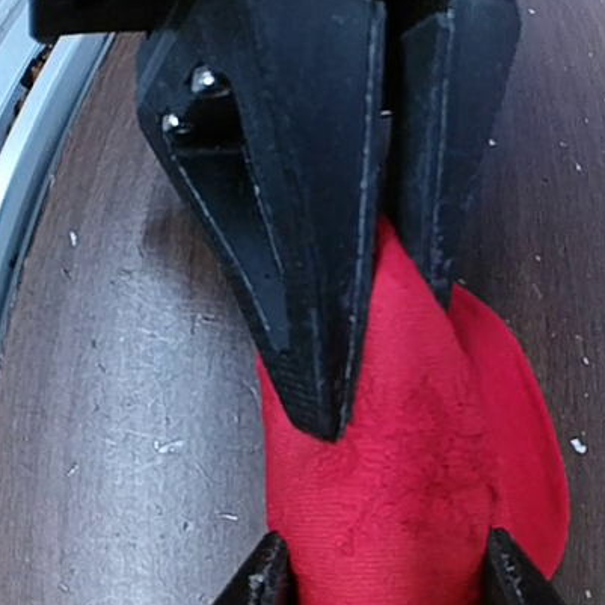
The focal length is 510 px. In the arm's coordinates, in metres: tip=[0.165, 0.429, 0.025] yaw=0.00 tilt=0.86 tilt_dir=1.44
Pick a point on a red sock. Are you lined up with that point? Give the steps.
Red sock: at (402, 482)
Going straight down, the gripper lands at: (386, 555)
Offset right in the image ≈ -0.001 m
Offset up in the image ≈ 0.014 m
Image right, in the arm's axes = (cos(yaw), sin(yaw)) = (cos(0.00), sin(0.00)) = (1.000, 0.000)
Image up, in the arm's axes = (-sin(yaw), cos(yaw)) = (0.000, 1.000)
Move = offset right · image right + offset up · image up = -0.001 · (1.000, 0.000) + 0.014 · (0.000, 1.000) = (-0.001, 0.014) m
Goal = tip + move = (0.165, 0.429) + (-0.001, 0.014) = (0.164, 0.443) m
Distance to move = √((-0.001)² + 0.014²) = 0.014 m
Lined up (within 0.02 m)? 0.014 < 0.02, so yes
